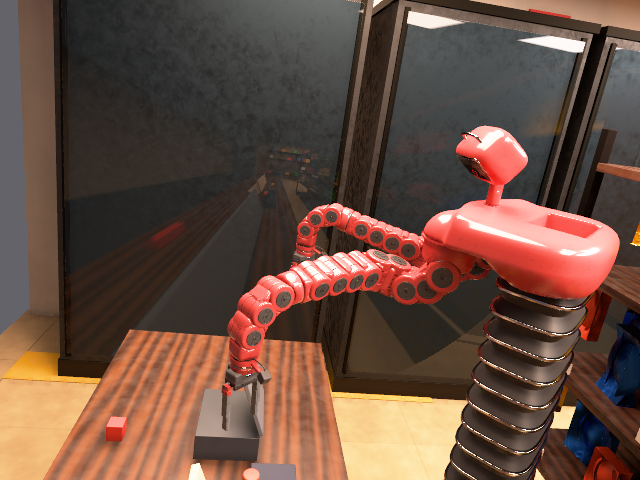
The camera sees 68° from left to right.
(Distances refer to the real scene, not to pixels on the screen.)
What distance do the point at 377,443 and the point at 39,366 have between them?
2.10 meters

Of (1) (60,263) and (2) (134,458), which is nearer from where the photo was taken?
(2) (134,458)

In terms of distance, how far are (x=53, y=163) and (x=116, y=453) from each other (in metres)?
2.51

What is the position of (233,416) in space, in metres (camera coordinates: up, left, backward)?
(-0.525, 0.258, -1.415)

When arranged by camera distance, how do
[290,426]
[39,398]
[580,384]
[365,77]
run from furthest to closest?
1. [365,77]
2. [39,398]
3. [580,384]
4. [290,426]

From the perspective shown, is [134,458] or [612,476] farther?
[612,476]

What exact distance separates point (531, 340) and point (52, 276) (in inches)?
130.90

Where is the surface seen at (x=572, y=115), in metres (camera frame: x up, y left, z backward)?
(0.740, -1.501, -2.825)

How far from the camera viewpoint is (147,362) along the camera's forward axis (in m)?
1.76

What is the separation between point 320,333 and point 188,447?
5.368ft

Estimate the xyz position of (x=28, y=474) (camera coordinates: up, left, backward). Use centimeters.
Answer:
(-107.1, 133.1, -217.0)

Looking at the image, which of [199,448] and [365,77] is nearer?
[199,448]

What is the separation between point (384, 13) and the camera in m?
2.75

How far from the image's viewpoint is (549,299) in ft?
3.85

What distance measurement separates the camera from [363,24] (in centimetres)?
243.9

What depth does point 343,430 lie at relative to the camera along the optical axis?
9.058 ft

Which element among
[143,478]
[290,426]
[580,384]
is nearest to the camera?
[143,478]

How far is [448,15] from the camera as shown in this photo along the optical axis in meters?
2.49

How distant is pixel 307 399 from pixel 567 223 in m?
1.02

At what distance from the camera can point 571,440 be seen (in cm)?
191.0

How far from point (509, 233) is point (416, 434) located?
2.07 m

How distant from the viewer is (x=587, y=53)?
2.62 meters

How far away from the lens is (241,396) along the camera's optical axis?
1512 millimetres
